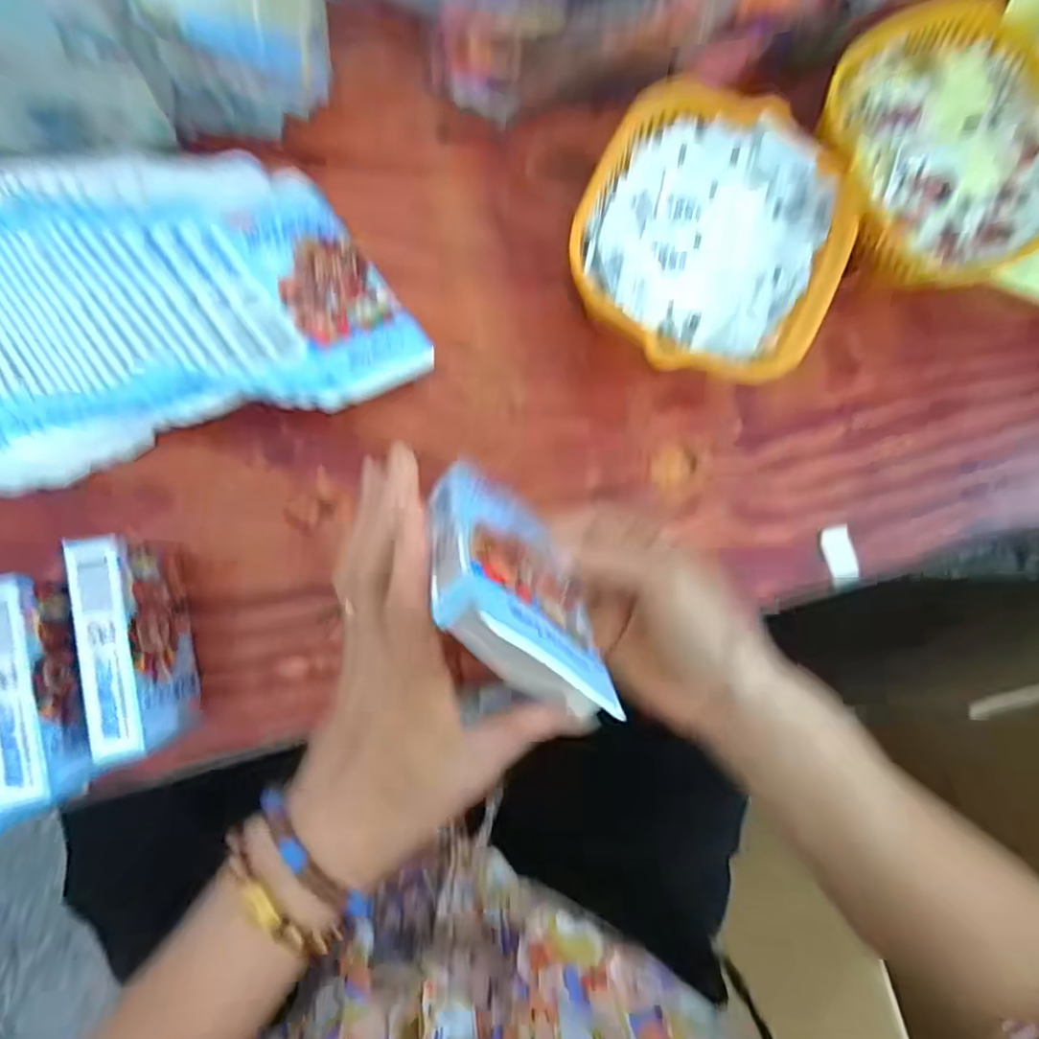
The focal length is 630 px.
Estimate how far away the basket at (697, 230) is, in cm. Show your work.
Edge pixels: (714, 86), (714, 376)
Real size: about 16.2 cm
Size in pixels = 376 - 86 = 290 px
Distance = focal length * real size / size in pixels = 630 * 16.2 / 290 = 35.2 cm
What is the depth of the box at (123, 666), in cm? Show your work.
Edge pixels: (114, 535), (145, 758)
Real size: about 10.6 cm
Size in pixels = sqrt((145 - 114)^2 + (758 - 535)^2) = 225 px
Distance = focal length * real size / size in pixels = 630 * 10.6 / 225 = 29.7 cm
